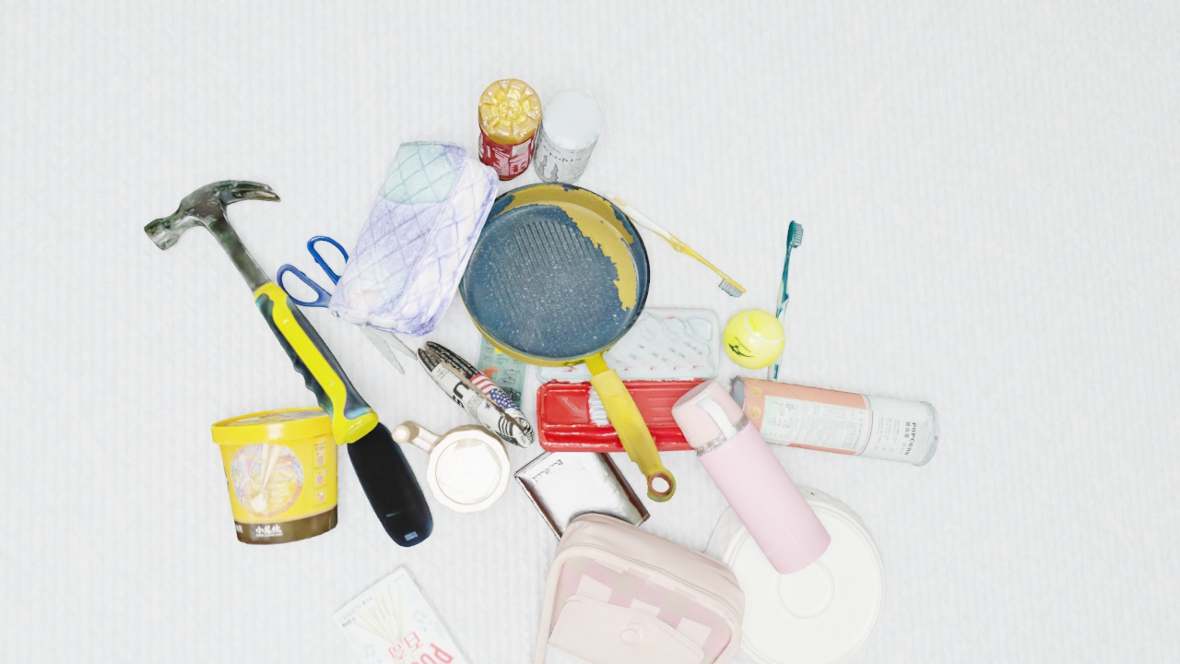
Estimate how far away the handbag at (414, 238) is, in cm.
83.8
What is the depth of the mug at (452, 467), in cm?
83.6
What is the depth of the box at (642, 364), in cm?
89.3
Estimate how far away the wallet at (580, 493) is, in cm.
89.2
